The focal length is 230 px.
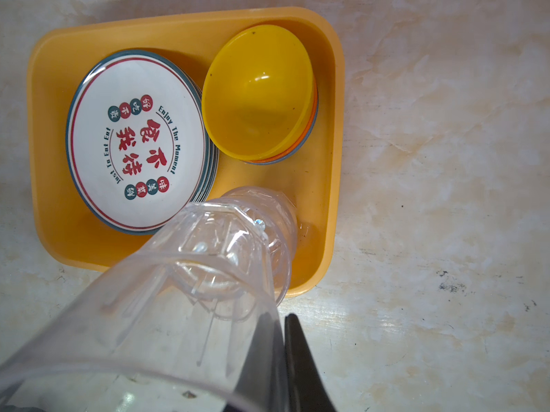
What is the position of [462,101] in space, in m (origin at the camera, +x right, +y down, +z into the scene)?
(0.197, -0.103, 0.235)

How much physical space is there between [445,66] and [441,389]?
0.340 m

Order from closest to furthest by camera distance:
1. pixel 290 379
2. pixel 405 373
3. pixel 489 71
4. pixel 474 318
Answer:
pixel 290 379 → pixel 489 71 → pixel 474 318 → pixel 405 373

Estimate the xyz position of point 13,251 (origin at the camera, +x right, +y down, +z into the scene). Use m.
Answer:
(-0.439, 0.071, 0.398)

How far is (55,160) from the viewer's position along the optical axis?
290mm

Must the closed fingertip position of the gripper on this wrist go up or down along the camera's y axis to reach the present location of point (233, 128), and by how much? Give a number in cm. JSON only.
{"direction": "up", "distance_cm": 12.0}

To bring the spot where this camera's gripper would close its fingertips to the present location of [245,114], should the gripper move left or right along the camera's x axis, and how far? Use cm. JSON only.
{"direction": "left", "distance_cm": 3.1}

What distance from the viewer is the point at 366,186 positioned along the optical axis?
0.871 feet

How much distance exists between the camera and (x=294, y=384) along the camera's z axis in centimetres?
6.4

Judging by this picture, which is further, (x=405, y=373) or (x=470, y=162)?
(x=405, y=373)

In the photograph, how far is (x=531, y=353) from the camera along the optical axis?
0.250 m

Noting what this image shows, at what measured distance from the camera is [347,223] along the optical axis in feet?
0.902

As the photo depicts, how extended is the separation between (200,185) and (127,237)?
156mm

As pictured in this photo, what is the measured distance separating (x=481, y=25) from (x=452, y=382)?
1.198 ft

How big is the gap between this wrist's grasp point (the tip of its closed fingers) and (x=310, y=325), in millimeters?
230

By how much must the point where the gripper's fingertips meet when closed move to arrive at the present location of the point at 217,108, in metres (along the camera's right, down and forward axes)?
(-0.058, -0.138, 0.131)

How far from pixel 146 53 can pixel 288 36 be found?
0.169 meters

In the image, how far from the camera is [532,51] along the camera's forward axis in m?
0.217

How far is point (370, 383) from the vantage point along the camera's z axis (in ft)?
0.961

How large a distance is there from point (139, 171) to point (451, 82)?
14.59 inches

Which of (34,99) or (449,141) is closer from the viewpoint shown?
(449,141)

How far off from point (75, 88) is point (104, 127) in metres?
0.058

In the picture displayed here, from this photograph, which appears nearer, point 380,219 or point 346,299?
point 380,219

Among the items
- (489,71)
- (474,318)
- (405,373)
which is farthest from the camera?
(405,373)

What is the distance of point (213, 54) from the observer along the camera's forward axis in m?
0.258

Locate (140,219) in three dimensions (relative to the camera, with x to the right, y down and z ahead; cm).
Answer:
(-16.8, 1.5, 29.1)

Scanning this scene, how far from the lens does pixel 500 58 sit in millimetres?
223
